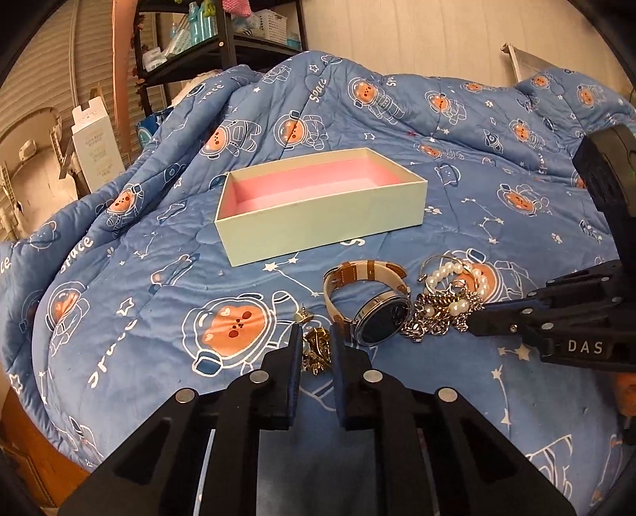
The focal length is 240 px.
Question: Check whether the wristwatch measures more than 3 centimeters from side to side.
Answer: Yep.

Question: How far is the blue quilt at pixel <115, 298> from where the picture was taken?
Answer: Around 18.5 centimeters.

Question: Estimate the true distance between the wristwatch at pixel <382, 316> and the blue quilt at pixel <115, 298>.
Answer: Around 25.0 centimeters.

